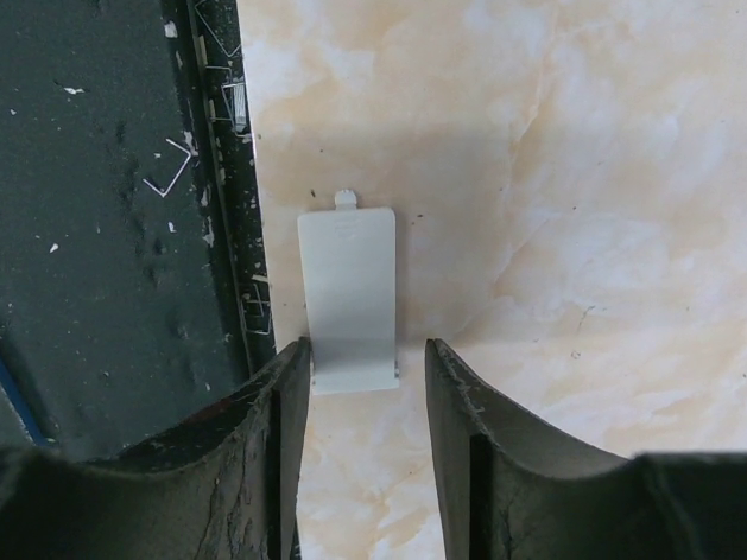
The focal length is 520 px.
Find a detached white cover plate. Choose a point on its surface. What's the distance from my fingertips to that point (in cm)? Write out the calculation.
Where the fingertips would meet: at (366, 349), depth ≈ 14.9 cm
Detached white cover plate: at (347, 234), depth ≈ 12.6 cm
Ahead = object depth - fingertip depth = 12.6 - 14.9 = -2.3 cm
Right of the fingertips ≈ -0.4 cm
Down from the fingertips ≈ -3.1 cm
Distance = √(ahead² + right² + down²) = √((-2.3)² + (-0.4)² + (-3.1)²) = 3.9 cm
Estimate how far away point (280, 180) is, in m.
0.121
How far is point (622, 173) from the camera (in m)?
0.130
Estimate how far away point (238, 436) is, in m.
0.080
